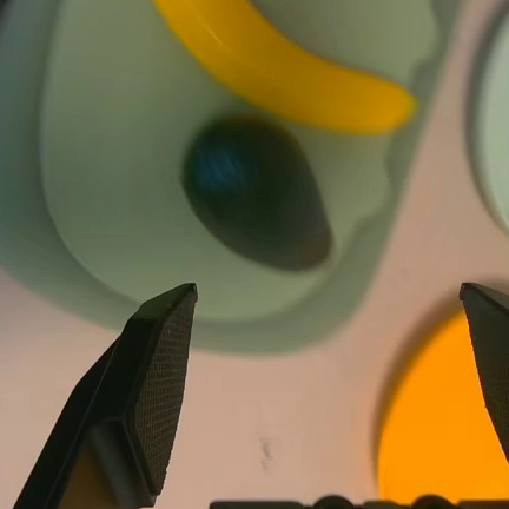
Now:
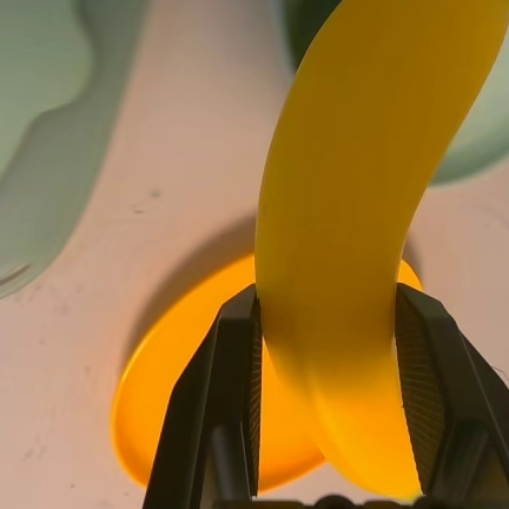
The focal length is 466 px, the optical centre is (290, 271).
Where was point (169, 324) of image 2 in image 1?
[411, 374]
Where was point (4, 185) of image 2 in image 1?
[328, 264]
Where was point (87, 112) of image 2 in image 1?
[378, 217]
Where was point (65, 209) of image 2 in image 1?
[357, 281]
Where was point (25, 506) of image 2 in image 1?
out of view
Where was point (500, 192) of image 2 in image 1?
out of view
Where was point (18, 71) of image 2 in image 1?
[349, 193]
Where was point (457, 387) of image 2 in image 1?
on the gripper
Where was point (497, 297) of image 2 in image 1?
out of view
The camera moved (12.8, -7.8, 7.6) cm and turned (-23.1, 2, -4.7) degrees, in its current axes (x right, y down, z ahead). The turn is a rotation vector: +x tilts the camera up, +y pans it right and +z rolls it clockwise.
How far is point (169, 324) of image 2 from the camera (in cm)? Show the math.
Match in image 1: (411, 374)
Lens distortion: small
With the camera's turn undone = (411, 374) rotated by (23.1, -2, 4.7) degrees = (392, 192)
Shift in x = 392 − 169 = 223 px
Pixels from centre = 392 − 290 = 102 px
Depth = (focal length × move right − pixels from centre × move ahead) / shift = (466 × 12.8 − 102 × 7.6) / 223 = (5964.8 − 775.2) / 223 = 5189.6 / 223 = 23.3 cm
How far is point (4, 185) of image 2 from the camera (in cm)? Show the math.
Match in image 1: (328, 264)
Lens distortion: small
With the camera's turn undone = (328, 264) rotated by (23.1, -2, 4.7) degrees = (323, 67)
Shift in x = 323 − 4 = 319 px
Pixels from centre = 323 − 290 = 33 px
Depth = (focal length × move right − pixels from centre × move ahead) / shift = (466 × 12.8 − 33 × 7.6) / 319 = (5964.8 − 250.8) / 319 = 5714 / 319 = 17.9 cm
